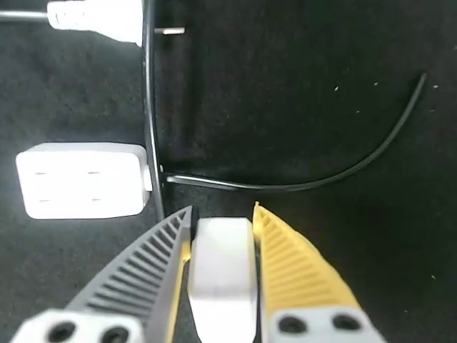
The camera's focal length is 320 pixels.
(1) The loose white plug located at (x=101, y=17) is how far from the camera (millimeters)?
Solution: About 125 mm.
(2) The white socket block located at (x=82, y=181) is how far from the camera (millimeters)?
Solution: About 135 mm.
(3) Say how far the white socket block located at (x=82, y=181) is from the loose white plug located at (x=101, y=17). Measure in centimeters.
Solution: About 6.5 cm.
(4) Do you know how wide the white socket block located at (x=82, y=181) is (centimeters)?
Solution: About 3.2 cm.
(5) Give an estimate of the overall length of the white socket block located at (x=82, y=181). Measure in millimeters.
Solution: About 53 mm.
